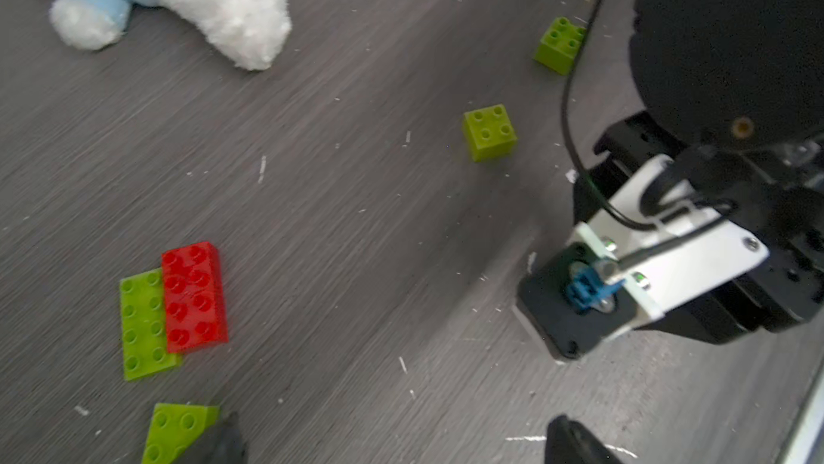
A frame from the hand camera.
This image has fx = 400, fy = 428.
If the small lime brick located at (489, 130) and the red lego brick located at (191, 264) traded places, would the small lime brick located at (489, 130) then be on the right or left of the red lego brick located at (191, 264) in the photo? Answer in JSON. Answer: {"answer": "left"}
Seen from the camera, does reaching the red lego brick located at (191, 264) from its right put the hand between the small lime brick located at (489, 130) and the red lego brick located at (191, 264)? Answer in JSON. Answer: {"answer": "yes"}
